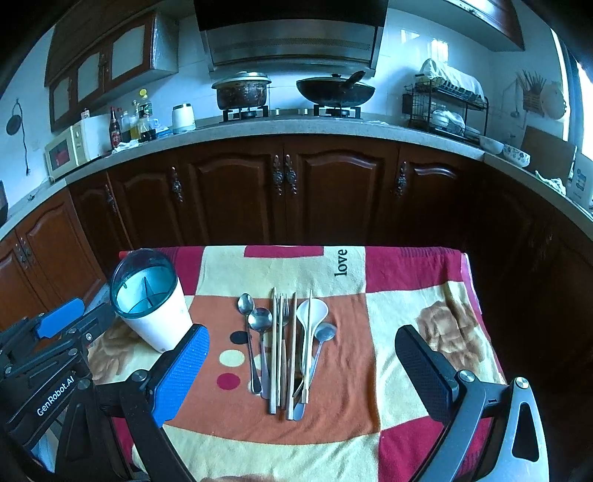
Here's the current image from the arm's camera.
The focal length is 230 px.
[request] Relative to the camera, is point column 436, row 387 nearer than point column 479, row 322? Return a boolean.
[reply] true
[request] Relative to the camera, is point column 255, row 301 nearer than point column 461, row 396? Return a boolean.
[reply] false
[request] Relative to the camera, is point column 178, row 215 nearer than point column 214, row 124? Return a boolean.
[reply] false
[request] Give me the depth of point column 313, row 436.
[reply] Looks like 22.9cm.
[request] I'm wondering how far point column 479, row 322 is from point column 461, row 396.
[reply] 41.8cm
